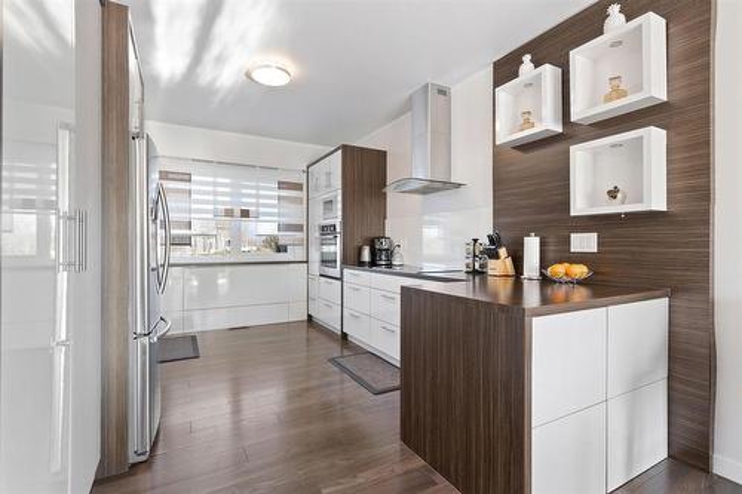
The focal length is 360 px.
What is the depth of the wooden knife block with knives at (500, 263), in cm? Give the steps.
Opposite edges: (501, 246), (501, 276)
Physical span ≈ 20.2 cm
Span in the image = 276 - 246 = 30 px
Distance from the camera = focal length * physical span / span in the image = 360 * 20.2 / 30 = 242.4 cm
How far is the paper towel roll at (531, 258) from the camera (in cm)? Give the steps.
Opposite edges: (532, 232), (531, 279)
Physical span ≈ 29.2 cm
Span in the image = sqrt((532 - 531)^2 + (279 - 232)^2) = 47 px
Distance from the camera = focal length * physical span / span in the image = 360 * 29.2 / 47 = 223.7 cm
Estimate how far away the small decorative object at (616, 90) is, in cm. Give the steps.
Opposite edges: (615, 75), (615, 101)
Physical span ≈ 13.3 cm
Span in the image = 101 - 75 = 26 px
Distance from the camera = focal length * physical span / span in the image = 360 * 13.3 / 26 = 184.2 cm
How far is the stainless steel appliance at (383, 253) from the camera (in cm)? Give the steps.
Opposite edges: (383, 236), (383, 267)
Physical span ≈ 34.7 cm
Span in the image = 267 - 236 = 31 px
Distance from the camera = focal length * physical span / span in the image = 360 * 34.7 / 31 = 403.0 cm
